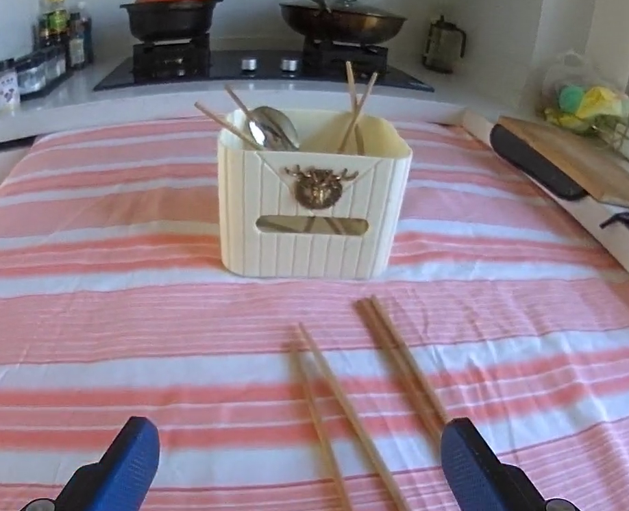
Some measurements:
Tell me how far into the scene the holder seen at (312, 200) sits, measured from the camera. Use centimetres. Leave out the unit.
34

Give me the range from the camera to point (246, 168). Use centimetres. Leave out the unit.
33

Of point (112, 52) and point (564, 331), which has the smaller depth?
point (564, 331)

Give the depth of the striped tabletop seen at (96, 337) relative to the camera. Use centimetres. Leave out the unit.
31

